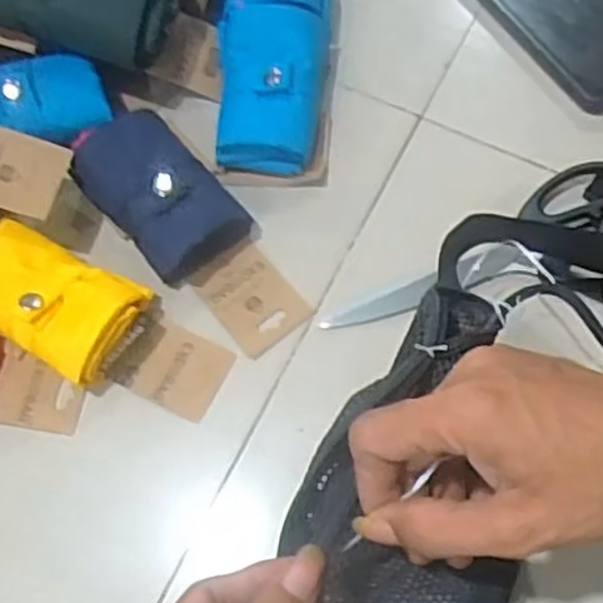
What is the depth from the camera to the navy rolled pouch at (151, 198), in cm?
44.6
